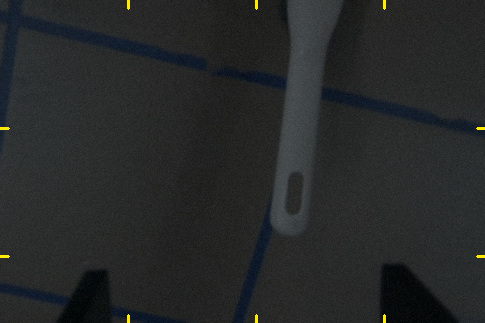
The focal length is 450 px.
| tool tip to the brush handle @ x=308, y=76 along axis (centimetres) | 13.3 |
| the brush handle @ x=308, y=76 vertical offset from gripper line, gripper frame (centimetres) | up: 7.0 |
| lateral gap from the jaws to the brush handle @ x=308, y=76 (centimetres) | right: 5.0 |
